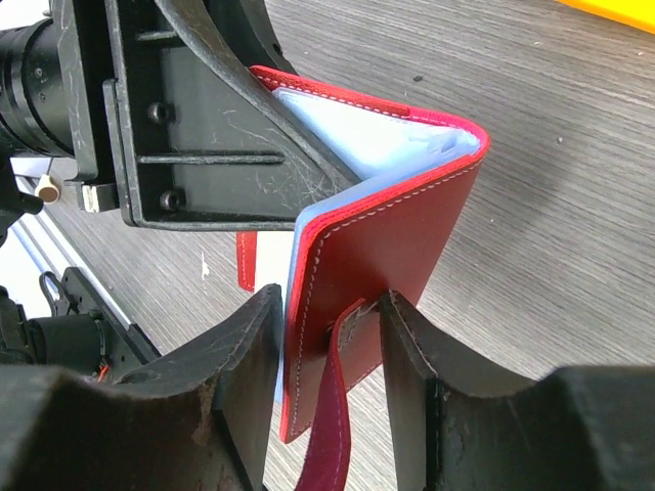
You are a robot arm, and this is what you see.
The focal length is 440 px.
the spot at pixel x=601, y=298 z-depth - 20.8 centimeters.
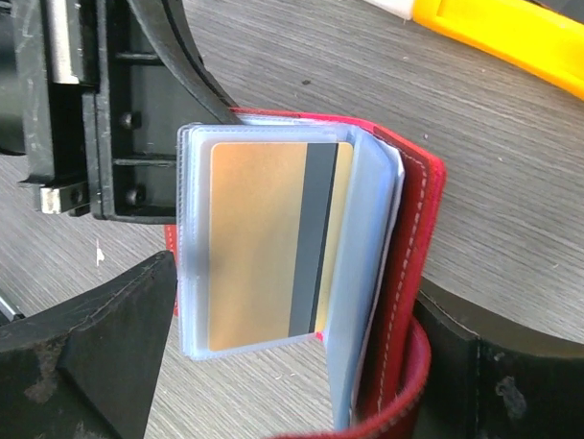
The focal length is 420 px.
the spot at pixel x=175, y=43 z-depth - 14.7 centimeters.
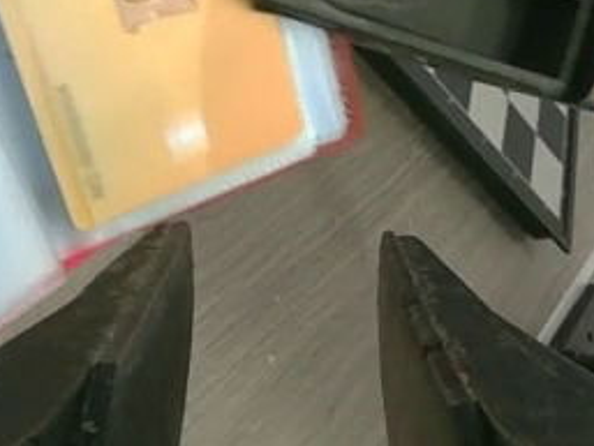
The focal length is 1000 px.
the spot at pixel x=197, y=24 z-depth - 19.5 centimeters.
